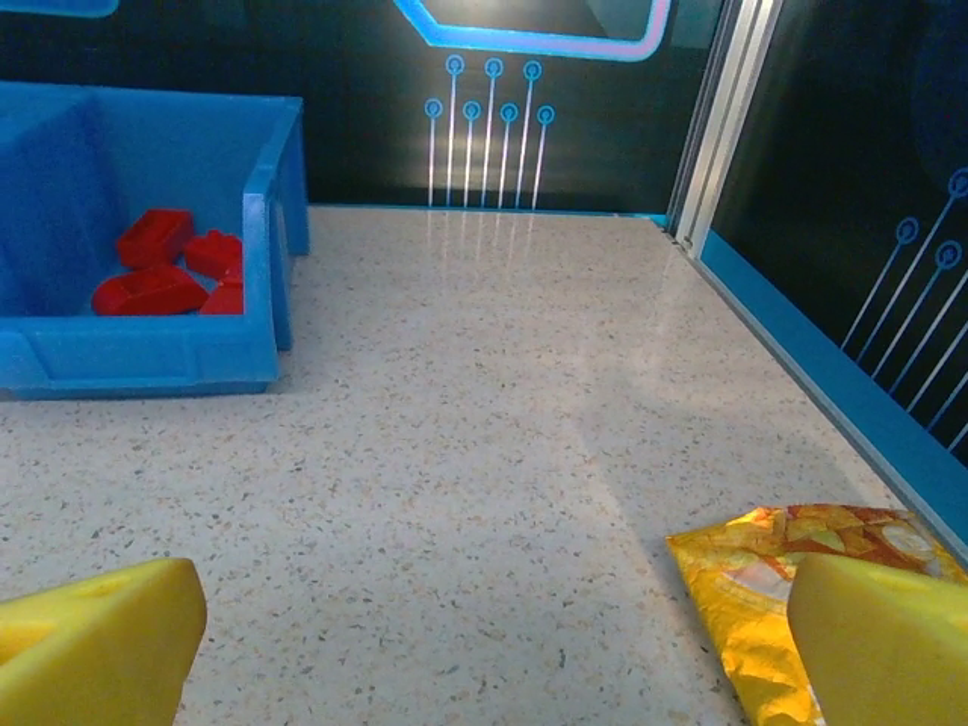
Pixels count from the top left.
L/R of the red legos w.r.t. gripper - left
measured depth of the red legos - 38.4 cm
